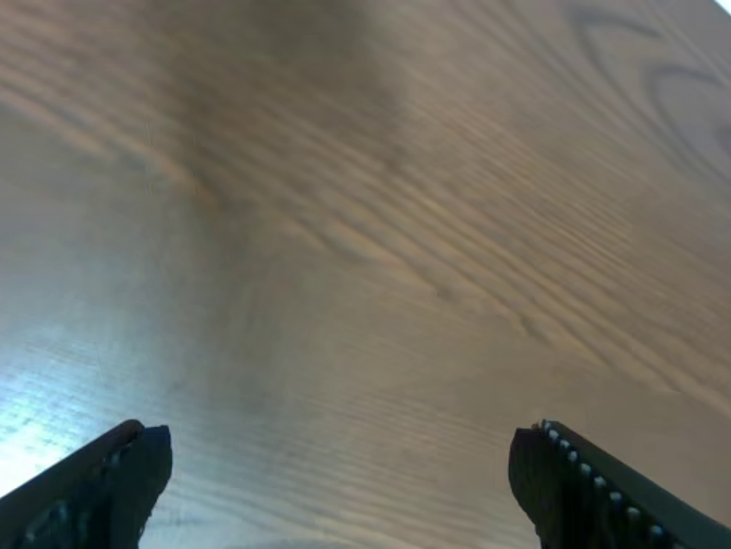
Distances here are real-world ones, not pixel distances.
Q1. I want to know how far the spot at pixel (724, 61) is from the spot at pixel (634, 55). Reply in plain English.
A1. 118 mm

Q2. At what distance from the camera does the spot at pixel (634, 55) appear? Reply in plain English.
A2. That's 425 mm.

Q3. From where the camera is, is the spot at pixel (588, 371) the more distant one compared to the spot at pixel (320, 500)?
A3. Yep

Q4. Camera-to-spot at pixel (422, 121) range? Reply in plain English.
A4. Roughly 345 mm from the viewpoint.

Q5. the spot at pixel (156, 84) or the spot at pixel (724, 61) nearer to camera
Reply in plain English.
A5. The spot at pixel (156, 84).

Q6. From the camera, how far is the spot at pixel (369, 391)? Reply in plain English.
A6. I'd say 338 mm.

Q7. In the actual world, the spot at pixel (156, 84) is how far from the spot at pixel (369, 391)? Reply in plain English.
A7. My estimate is 232 mm.

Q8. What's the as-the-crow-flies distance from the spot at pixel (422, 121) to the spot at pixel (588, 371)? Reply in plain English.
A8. I'd say 249 mm.

